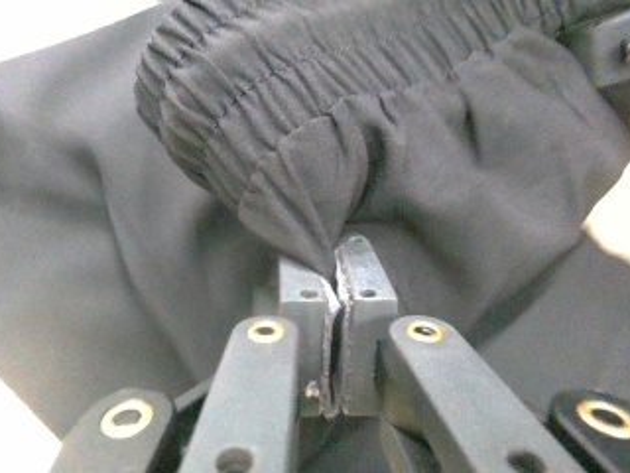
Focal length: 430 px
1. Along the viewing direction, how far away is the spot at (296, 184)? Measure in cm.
9.1
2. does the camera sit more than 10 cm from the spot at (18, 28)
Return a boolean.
true
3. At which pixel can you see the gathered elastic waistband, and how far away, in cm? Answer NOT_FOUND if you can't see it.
(306, 79), 9.6 cm
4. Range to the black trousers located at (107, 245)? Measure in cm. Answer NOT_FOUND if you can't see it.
16.7
